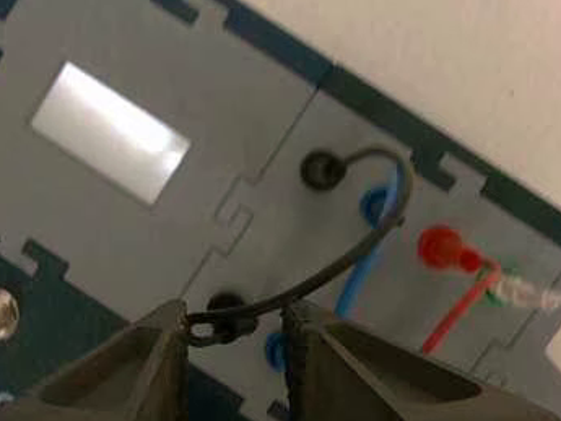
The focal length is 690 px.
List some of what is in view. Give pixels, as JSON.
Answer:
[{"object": "black wire", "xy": [399, 212]}]

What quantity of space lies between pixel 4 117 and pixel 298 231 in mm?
105

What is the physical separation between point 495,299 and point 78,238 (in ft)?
0.453

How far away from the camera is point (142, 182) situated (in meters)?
0.226

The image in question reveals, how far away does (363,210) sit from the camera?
0.229 metres

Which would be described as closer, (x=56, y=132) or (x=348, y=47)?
(x=56, y=132)

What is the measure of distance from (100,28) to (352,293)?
120 mm

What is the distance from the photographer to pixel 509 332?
0.776 feet

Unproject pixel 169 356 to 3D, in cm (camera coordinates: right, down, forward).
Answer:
(-1.8, 2.3, 10.7)

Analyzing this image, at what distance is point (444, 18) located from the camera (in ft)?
1.004

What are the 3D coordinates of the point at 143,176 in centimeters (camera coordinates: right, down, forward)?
(-4.6, -1.1, 22.6)

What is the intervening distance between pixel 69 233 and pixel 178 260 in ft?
0.124

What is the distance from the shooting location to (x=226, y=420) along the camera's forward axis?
233 mm

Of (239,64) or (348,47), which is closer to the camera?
(239,64)

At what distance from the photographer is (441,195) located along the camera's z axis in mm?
231

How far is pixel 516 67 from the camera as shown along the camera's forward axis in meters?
0.314

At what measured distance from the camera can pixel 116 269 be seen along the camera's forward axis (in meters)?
0.227

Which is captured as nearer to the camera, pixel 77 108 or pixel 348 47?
pixel 77 108
